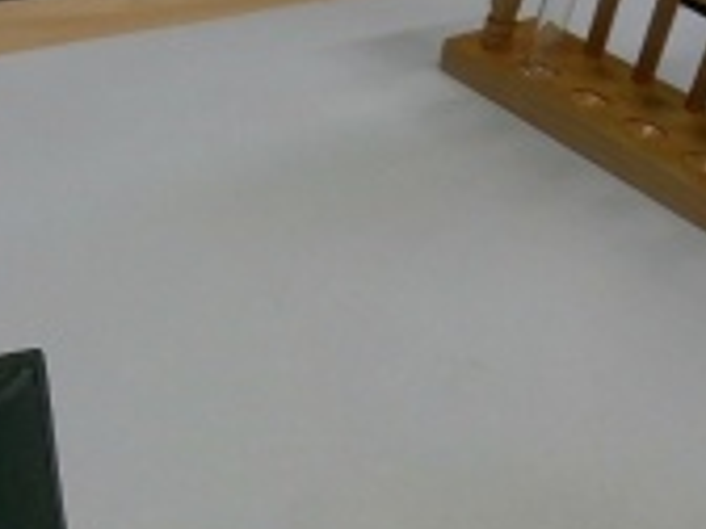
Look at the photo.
Which has the larger depth value, the spot at x=308, y=161 or the spot at x=153, y=295? Answer in a sentence.
=> When the spot at x=308, y=161 and the spot at x=153, y=295 are compared by camera distance, the farther is the spot at x=308, y=161.
Straight-line distance, the spot at x=628, y=245 to the spot at x=468, y=430? Answer in a sentence.
=> The estimated distance from the spot at x=468, y=430 to the spot at x=628, y=245 is 4.8 in.
Depth estimate for the spot at x=619, y=128, please. Use a full sentence.
=> The distance between the camera and the spot at x=619, y=128 comes out to 14.8 in.
